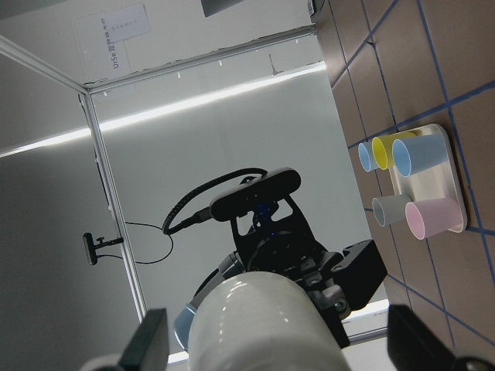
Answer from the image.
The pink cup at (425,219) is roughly 0.07 m across.
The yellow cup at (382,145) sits 0.79 m from the camera.
